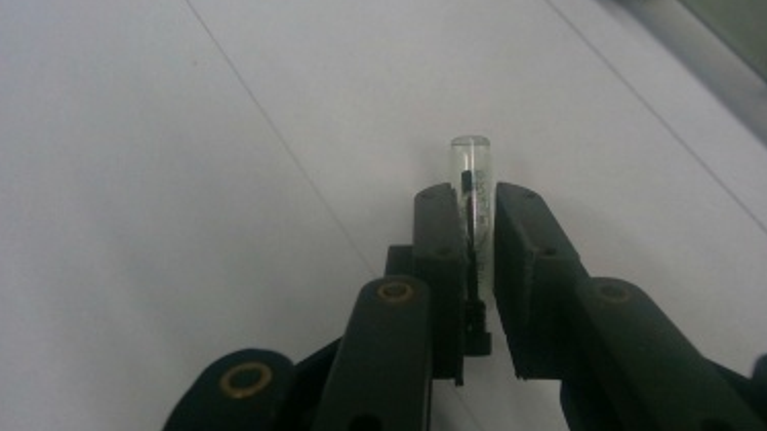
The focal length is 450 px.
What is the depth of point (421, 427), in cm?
4.7
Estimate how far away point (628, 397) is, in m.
0.052
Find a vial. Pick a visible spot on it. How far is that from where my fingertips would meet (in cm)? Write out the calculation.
Where the fingertips would meet: at (467, 228), depth: about 11.2 cm
Vial: at (470, 146), depth: about 9.6 cm
Forward = object depth - fingertip depth = 9.6 - 11.2 = -1.6 cm
Right of the fingertips: about 0.0 cm
Down from the fingertips: about -1.9 cm
Straight-line distance = sqrt(forward^2 + right^2 + down^2) = sqrt((-1.6)^2 + 0.0^2 + (-1.9)^2) = 2.5 cm
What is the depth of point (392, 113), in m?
0.134
